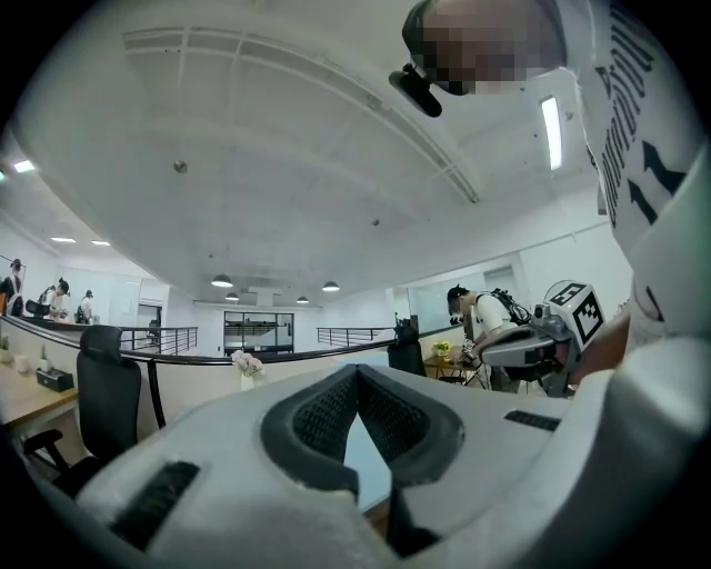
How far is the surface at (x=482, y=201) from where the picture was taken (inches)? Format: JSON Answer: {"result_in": 108.0}
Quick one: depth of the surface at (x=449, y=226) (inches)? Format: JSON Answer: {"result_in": 129.8}
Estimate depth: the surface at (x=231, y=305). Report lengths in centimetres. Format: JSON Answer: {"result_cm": 589.9}
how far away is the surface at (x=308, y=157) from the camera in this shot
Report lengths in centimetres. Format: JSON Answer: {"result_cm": 212.0}
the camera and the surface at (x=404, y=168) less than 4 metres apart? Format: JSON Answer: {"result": true}
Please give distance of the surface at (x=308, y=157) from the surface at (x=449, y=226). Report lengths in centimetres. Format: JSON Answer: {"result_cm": 308.2}
